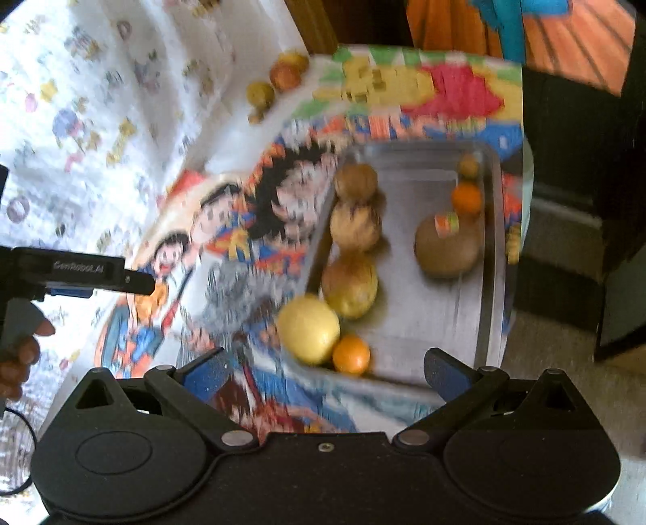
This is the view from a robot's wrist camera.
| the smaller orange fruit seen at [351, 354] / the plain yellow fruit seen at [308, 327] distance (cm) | 4.4 |
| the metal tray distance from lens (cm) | 27.8 |
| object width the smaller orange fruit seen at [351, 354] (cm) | 3.2 |
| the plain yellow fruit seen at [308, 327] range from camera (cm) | 25.6 |
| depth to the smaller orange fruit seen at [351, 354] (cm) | 25.5 |
